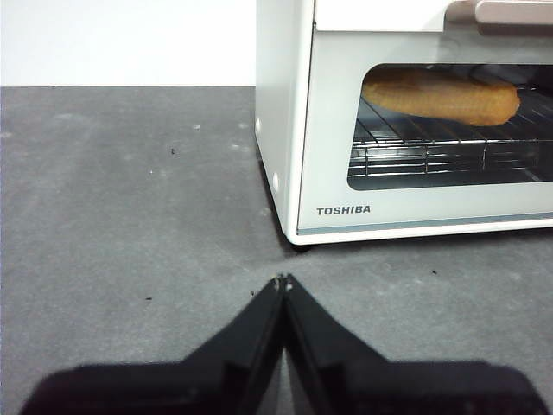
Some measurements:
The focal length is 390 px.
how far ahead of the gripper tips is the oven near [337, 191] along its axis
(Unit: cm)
Estimated 16 centimetres.
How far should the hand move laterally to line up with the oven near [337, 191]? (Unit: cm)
From here, 4 centimetres right.
